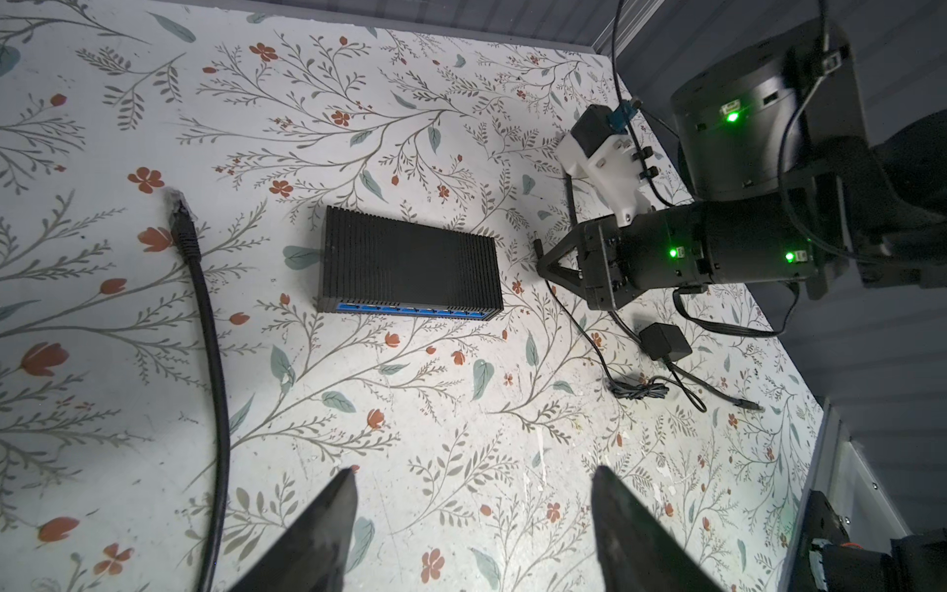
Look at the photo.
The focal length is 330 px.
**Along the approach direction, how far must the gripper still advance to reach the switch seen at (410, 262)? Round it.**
Approximately 7 inches

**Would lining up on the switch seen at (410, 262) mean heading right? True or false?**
False

